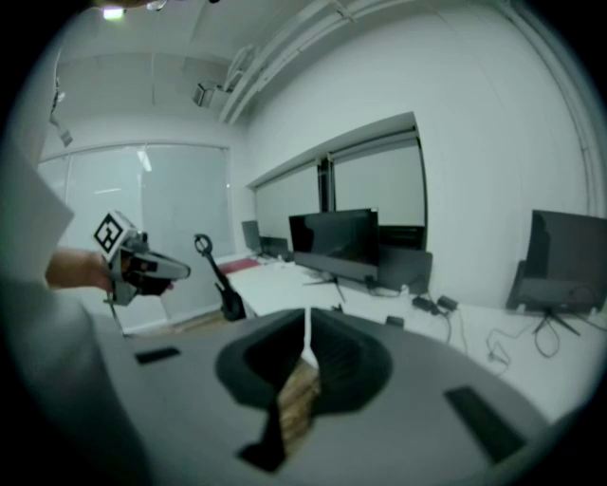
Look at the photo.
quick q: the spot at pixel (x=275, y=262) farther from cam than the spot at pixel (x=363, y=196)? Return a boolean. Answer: true
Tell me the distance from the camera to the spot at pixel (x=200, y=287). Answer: 171 centimetres
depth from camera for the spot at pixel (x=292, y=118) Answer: 118 centimetres
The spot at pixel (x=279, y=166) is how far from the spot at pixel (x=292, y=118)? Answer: 53 centimetres
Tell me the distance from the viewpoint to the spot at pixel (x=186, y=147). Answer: 141 centimetres
